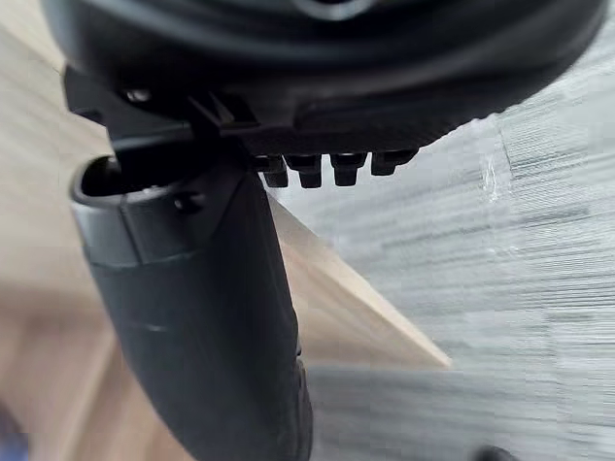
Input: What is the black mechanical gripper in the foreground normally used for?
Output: Grasping and holding objects
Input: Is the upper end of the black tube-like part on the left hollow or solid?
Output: Its upper end is hollow.
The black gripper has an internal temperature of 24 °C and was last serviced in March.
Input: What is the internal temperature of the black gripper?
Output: The internal temperature of the black gripper is 24 °C.
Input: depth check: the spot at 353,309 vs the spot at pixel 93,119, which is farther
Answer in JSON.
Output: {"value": "spot at 353,309"}
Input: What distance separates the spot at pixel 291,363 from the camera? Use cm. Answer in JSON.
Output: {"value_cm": 7.8}
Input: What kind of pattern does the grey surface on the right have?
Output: It has a streaky pattern of lighter and darker grey lines.
